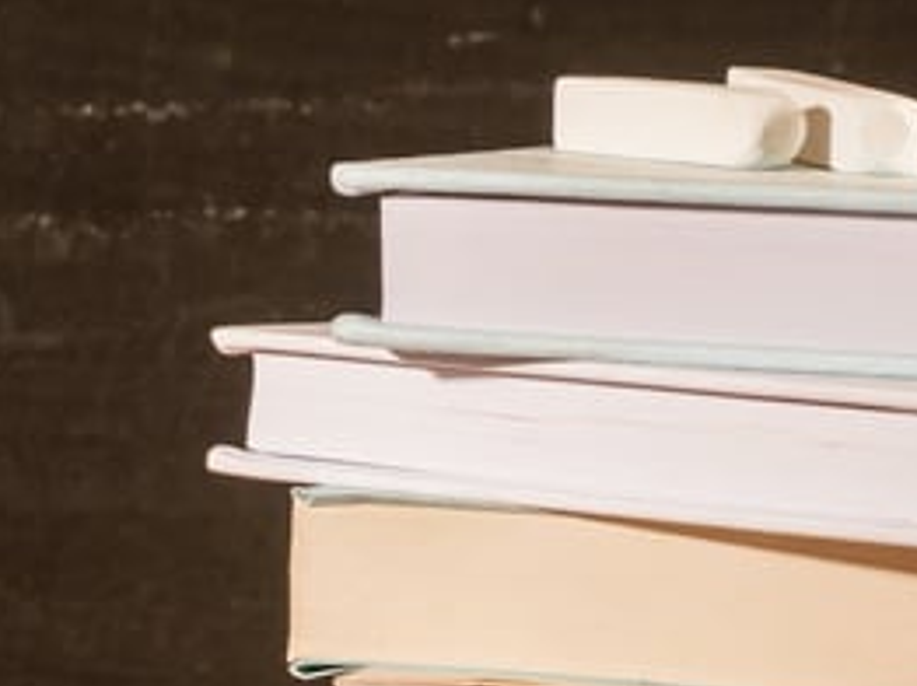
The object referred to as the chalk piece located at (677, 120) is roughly 0.034 metres long.
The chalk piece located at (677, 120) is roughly 0.010 metres across.
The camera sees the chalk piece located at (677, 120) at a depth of 0.763 metres.
